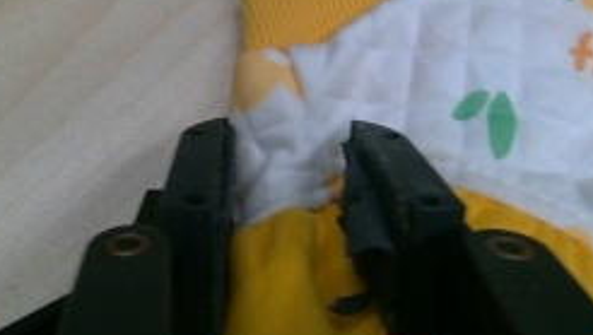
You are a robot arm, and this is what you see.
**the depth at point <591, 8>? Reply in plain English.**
The distance between the camera and point <591, 8> comes out to 0.123 m.

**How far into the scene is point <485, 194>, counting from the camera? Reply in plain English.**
The z-distance from the camera to point <485, 194> is 0.095 m.

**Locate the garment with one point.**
<509, 54>

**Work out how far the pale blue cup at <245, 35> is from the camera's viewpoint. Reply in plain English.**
I can't see the pale blue cup here.

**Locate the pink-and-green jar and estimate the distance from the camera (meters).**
I can't see the pink-and-green jar here.

